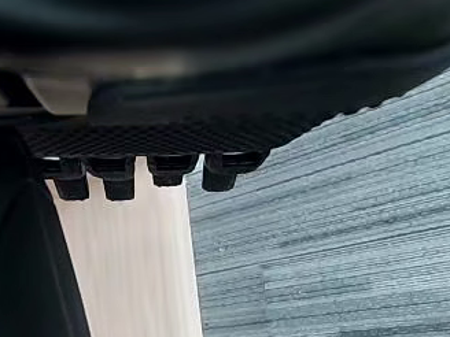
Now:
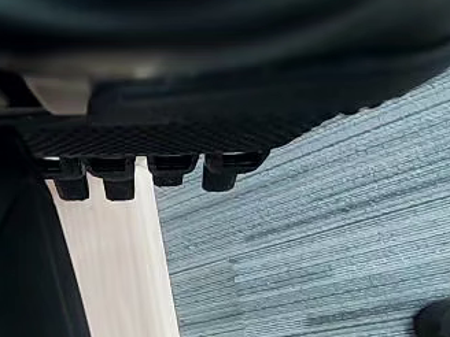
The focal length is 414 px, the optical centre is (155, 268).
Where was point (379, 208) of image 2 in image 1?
[425, 223]
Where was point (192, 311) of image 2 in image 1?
[218, 315]
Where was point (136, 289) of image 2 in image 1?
[162, 288]
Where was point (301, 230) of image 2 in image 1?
[339, 240]
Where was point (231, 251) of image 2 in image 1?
[262, 256]
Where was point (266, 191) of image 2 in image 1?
[305, 196]
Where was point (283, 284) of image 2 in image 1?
[316, 294]
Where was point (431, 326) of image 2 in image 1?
out of view
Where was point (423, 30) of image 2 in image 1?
on the gripper
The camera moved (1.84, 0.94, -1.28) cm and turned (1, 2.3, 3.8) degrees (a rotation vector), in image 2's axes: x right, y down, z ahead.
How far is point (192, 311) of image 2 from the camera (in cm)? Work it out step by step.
In image 1: (218, 315)
Lens distortion: small
Without the rotation = (218, 315) rotated by (-1, -2.3, -3.8) degrees = (204, 318)
Parallax in x = 204 - 192 = 12 px
Pixels from centre = 204 - 155 = 49 px
Depth = (focal length × move right - pixels from centre × move ahead) / parallax = (414 × 1.84 - 49 × (-1.28)) / 12 = (761.76 - (-62.72)) / 12 = 824.48 / 12 = 68.7 cm
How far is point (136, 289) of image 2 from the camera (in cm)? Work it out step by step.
In image 1: (162, 288)
Lens distortion: small
Without the rotation = (162, 288) rotated by (-1, -2.3, -3.8) degrees = (147, 295)
Parallax in x = 147 - 136 = 11 px
Pixels from centre = 147 - 155 = -8 px
Depth = (focal length × move right - pixels from centre × move ahead) / parallax = (414 × 1.84 - (-8) × (-1.28)) / 11 = (761.76 - 10.24) / 11 = 751.52 / 11 = 68.3 cm
